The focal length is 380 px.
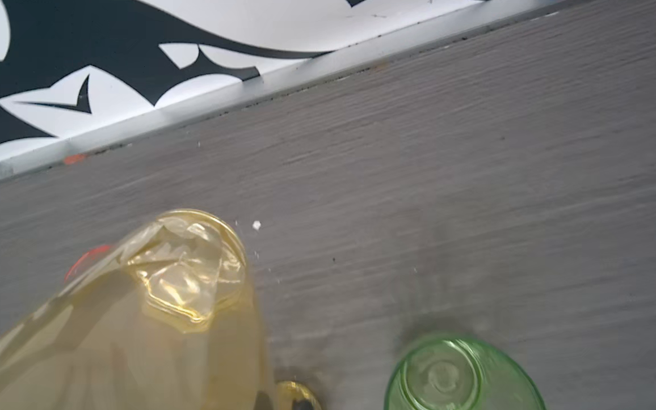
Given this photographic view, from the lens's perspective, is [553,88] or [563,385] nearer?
[563,385]

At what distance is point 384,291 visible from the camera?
0.319m

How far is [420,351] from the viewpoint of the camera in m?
0.225

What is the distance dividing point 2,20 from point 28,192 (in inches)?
7.83

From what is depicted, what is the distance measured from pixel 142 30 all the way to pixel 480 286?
330 mm

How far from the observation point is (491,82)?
1.099ft

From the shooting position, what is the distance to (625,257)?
30.2 cm

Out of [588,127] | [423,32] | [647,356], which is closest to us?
[647,356]

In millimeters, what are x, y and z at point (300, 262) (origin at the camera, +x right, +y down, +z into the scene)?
(-27, 47, 332)

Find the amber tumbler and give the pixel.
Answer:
(118, 358)

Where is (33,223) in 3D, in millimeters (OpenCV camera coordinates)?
(-318, 18, 376)

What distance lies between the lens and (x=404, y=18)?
35.7cm

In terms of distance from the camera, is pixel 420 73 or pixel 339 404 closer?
pixel 339 404

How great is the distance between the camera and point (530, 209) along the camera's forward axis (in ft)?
1.034

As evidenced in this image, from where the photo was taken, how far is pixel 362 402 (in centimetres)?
30.9

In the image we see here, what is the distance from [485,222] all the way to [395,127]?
103 millimetres

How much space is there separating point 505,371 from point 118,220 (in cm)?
34.7

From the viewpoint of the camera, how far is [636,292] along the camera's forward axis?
0.978ft
